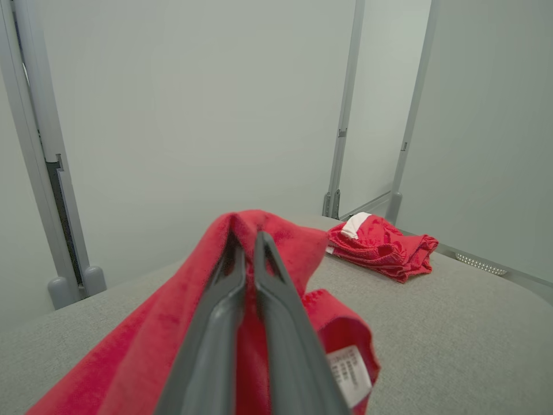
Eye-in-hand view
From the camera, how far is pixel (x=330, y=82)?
Approximately 1056 mm
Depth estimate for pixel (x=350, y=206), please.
Approximately 1453 mm
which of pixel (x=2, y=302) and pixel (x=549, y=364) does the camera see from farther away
Pixel (x=2, y=302)
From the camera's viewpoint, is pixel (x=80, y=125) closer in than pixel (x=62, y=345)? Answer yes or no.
No
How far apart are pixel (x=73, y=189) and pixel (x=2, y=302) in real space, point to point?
Approximately 266 mm
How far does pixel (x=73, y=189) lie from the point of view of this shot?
Approximately 551 mm
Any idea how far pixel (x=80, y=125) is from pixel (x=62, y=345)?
Approximately 434 mm
